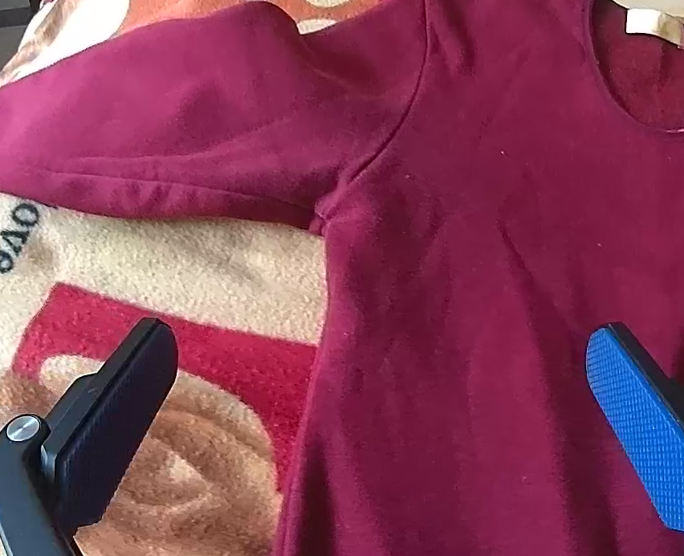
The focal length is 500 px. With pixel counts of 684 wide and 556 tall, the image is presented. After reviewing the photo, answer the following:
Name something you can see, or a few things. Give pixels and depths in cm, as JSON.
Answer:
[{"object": "patterned blanket", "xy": [83, 279], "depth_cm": 21.3}]

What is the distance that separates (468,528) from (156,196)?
0.630 ft

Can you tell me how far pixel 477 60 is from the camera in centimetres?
27.1

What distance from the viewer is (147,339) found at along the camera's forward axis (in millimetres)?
102

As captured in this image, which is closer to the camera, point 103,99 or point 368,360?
point 368,360

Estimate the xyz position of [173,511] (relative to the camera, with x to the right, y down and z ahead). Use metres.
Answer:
(-0.067, 0.094, 0.173)

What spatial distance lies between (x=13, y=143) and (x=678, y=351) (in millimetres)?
372

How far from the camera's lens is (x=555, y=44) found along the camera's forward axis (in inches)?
10.20

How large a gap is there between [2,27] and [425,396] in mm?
2014

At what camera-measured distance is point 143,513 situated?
6.73 inches

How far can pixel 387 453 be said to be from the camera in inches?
6.99

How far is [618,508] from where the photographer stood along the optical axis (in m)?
0.159

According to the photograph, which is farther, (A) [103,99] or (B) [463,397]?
(A) [103,99]

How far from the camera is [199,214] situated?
0.220m

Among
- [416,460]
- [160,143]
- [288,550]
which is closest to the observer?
[288,550]

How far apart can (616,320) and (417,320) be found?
9.4 centimetres

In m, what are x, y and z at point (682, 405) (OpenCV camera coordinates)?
(0.061, 0.026, 0.073)

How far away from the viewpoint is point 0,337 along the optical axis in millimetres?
189
